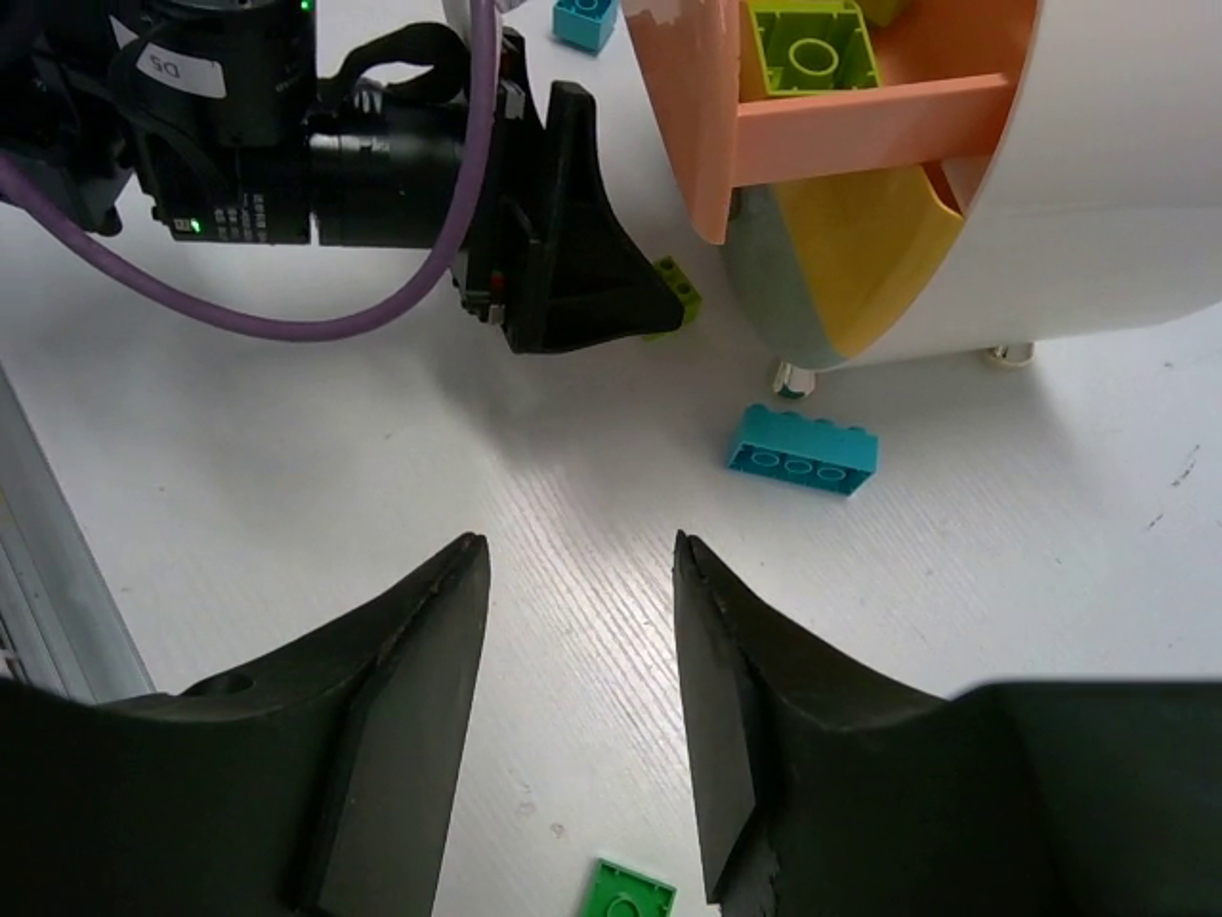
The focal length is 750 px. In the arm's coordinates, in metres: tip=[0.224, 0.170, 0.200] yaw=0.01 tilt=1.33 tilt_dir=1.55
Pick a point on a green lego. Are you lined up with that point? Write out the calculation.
Green lego: pixel (621, 883)
Where the gripper would land if it went straight down: (548, 693)
Offset right in the picture ≈ 0.031 m
Offset up in the picture ≈ -0.071 m
Picture right, in the arm's axes = (cos(yaw), sin(yaw)) = (cos(0.01), sin(0.01)) = (1.000, 0.010)
Picture up, in the arm's axes = (-sin(yaw), cos(yaw)) = (-0.010, 1.000)
Move = offset right * picture right + offset up * picture up = 0.031 * (1.000, 0.010) + (-0.071) * (-0.010, 1.000) = (0.032, -0.071) m
New position = tip + move = (0.224, 0.170) + (0.032, -0.071) = (0.256, 0.099) m
Distance to move = sqrt(0.032^2 + (-0.071)^2) = 0.078 m
Lined up (within 0.02 m)? 0.078 >= 0.02, so no
